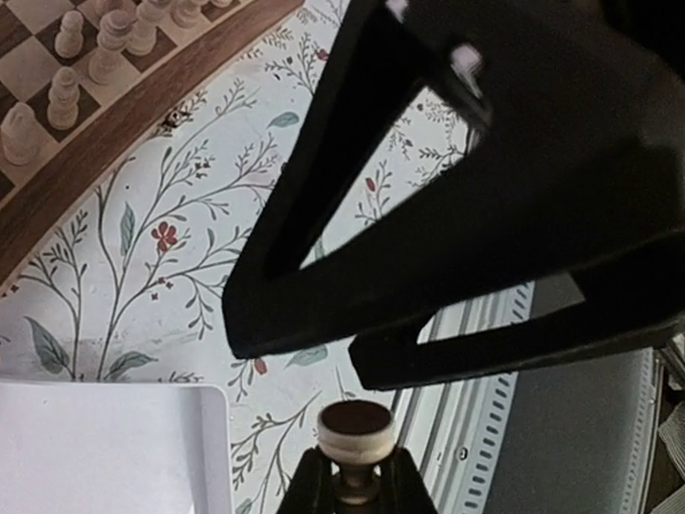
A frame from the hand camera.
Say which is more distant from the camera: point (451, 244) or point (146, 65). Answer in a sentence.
It would be point (146, 65).

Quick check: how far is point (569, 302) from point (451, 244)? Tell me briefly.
approx 48.6 centimetres

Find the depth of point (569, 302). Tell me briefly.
About 46.9 centimetres.

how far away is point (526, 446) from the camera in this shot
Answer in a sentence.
I'd estimate 38.4 centimetres.

